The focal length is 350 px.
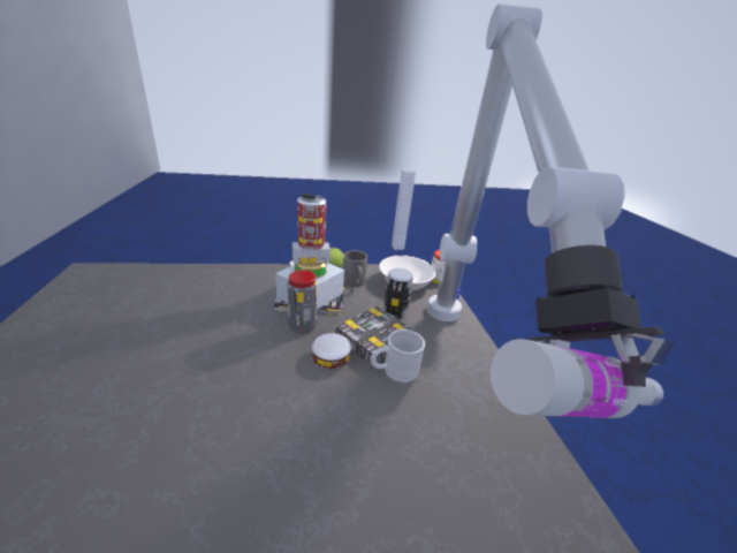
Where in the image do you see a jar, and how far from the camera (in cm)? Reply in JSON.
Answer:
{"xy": [302, 301], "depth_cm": 79.1}

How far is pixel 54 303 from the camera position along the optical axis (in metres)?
0.862

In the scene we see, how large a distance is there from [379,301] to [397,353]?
0.997ft

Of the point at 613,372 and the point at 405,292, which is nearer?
the point at 613,372

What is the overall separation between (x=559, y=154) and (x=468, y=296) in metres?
2.385

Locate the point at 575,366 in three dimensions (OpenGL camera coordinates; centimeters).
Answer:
(16.8, -7.3, -28.7)

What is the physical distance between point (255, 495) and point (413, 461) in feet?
0.825

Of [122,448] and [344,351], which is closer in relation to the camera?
[122,448]

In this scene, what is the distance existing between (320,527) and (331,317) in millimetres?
487

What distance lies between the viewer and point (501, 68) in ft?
2.138

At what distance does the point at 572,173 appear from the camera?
38.5 cm

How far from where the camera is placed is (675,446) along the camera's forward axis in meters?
1.688

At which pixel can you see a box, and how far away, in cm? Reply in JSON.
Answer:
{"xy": [371, 332], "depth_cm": 81.7}

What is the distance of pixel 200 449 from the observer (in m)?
0.572

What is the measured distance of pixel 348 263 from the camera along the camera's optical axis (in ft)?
3.334

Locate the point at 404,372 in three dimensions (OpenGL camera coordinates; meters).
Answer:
(0.074, -0.197, -0.724)

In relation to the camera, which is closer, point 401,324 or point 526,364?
point 526,364

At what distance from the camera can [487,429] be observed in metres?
0.655

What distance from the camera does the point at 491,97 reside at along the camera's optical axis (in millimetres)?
679

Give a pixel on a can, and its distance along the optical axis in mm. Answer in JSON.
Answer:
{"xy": [311, 224], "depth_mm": 833}
